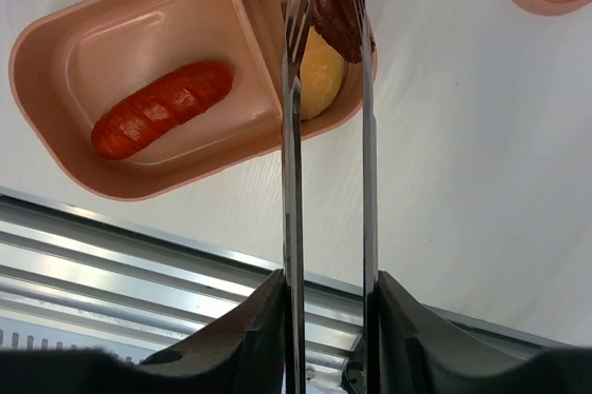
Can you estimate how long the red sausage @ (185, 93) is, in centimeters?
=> 9.3 cm
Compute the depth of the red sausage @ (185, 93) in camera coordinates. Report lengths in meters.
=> 0.228 m
